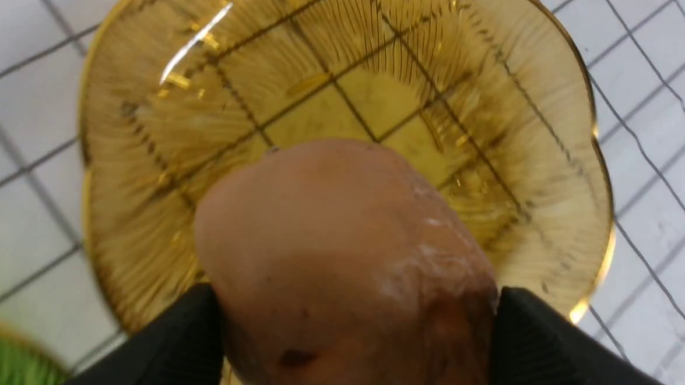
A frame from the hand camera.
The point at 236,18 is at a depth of 10.0 inches.
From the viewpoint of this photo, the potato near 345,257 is 3.9 inches away.
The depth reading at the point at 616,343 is 11.8 inches.
